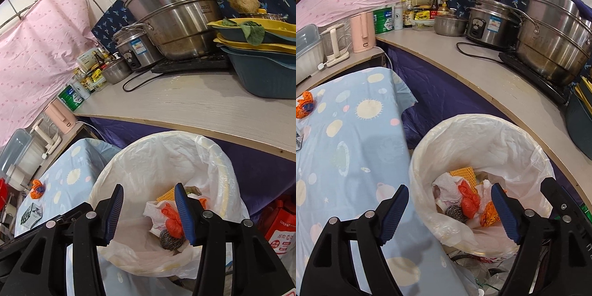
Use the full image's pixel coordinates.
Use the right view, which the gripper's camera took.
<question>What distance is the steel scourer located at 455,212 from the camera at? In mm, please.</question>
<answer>312 mm</answer>
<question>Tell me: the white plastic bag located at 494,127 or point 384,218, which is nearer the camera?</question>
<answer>point 384,218</answer>
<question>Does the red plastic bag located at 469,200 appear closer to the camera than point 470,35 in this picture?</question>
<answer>yep</answer>
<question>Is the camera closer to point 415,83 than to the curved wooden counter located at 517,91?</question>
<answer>nope</answer>
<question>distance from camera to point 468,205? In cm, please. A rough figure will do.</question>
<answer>30 cm</answer>
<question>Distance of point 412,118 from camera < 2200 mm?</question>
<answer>yep</answer>
